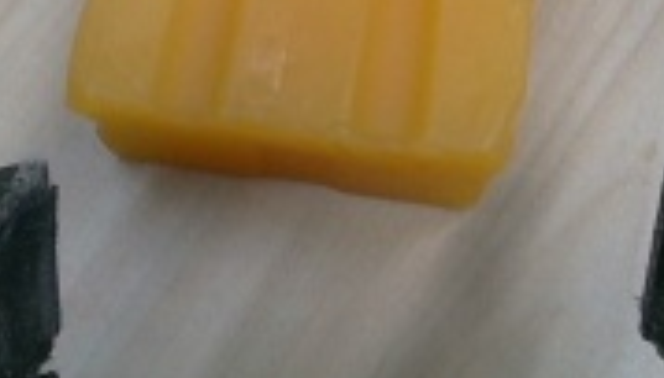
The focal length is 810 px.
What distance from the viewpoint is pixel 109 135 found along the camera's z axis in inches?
5.34

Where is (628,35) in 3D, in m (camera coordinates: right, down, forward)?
(0.057, -0.030, 0.158)

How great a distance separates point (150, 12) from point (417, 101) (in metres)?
0.044

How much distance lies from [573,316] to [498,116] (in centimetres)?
4.4

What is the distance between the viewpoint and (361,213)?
0.149m

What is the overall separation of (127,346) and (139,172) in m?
0.032

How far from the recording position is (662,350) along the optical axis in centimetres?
9.8

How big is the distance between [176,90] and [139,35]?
0.037ft

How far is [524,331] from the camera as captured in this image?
0.144 meters

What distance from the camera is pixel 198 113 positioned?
0.401 ft

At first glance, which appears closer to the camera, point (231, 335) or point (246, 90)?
point (246, 90)

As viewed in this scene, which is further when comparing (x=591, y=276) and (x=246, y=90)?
(x=591, y=276)

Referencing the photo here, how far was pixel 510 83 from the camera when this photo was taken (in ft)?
0.402

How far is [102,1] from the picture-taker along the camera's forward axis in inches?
4.95

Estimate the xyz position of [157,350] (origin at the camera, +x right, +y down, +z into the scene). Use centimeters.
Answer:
(-3.1, 2.9, 14.2)

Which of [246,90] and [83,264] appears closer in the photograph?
[246,90]

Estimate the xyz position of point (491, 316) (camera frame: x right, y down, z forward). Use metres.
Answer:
(0.028, 0.022, 0.144)

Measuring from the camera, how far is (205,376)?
14.1 centimetres

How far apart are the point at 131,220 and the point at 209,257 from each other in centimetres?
1.6

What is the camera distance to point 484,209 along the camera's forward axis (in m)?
0.149
